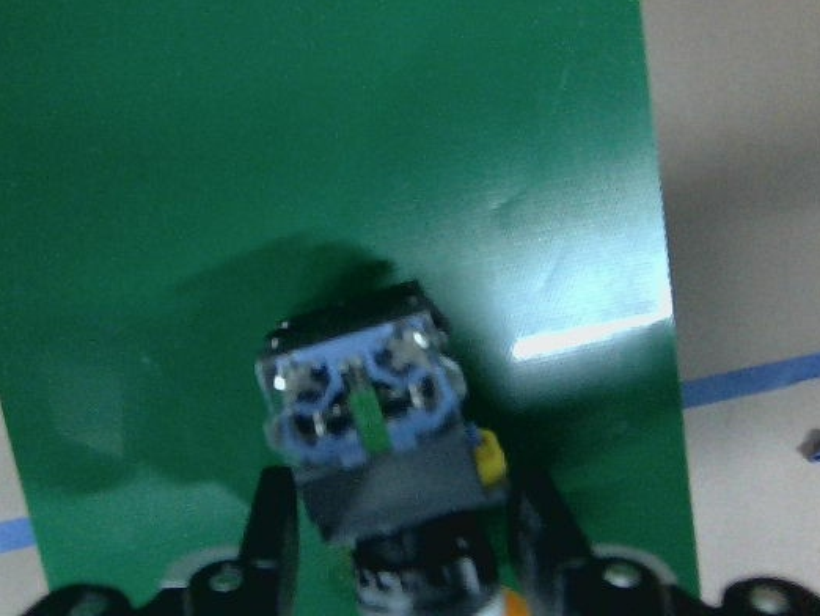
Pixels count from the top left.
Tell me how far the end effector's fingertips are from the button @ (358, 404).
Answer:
I'd put it at 4.3 cm.
